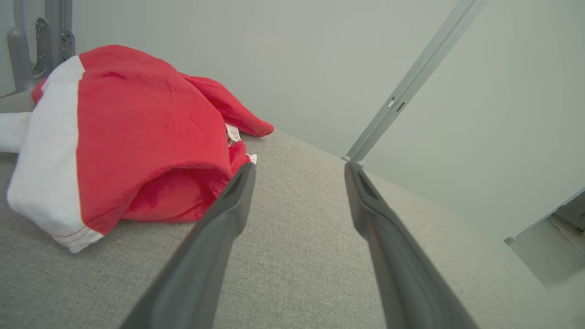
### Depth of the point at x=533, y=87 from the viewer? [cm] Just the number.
69.8

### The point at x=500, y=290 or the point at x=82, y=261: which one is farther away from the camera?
point at x=500, y=290

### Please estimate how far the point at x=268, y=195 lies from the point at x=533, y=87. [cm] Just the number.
96.6

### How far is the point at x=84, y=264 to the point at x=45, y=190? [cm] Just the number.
5.9

